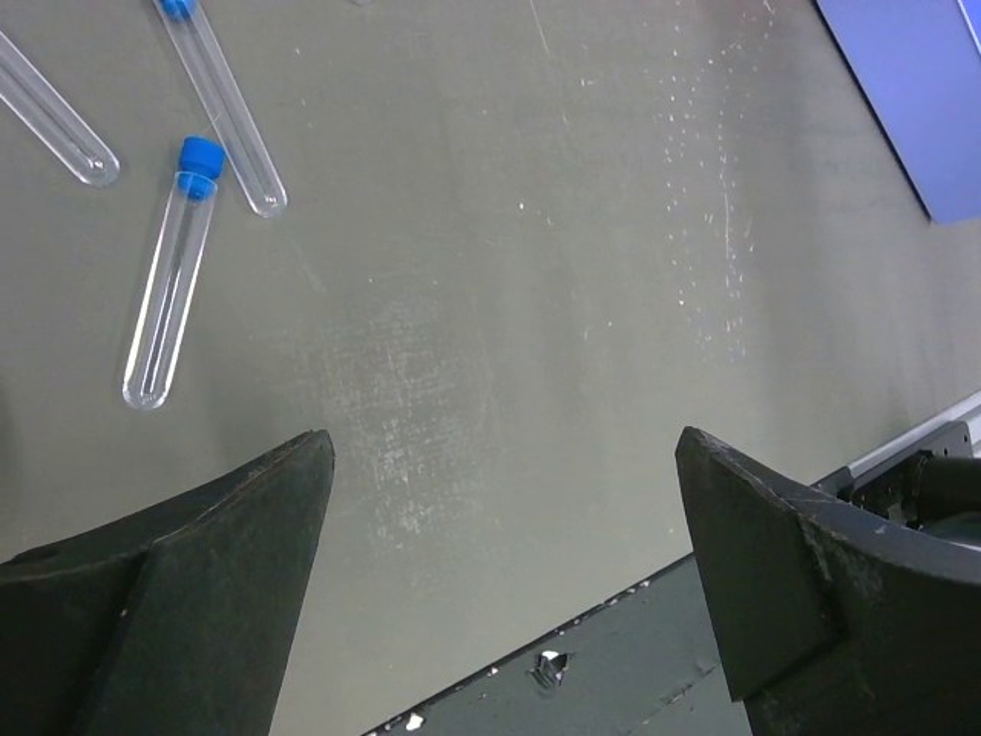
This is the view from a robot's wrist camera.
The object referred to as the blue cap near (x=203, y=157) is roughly 0.8 in long.
